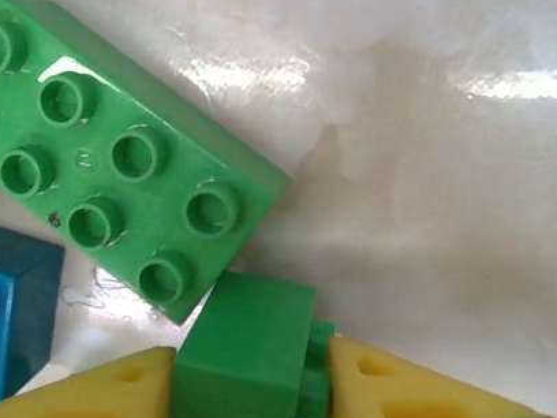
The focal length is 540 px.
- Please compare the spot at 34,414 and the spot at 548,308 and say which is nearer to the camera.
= spot at 34,414
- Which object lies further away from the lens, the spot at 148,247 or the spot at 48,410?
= spot at 148,247
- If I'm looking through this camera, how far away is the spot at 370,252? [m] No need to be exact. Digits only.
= 0.11
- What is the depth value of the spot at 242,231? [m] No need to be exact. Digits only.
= 0.09
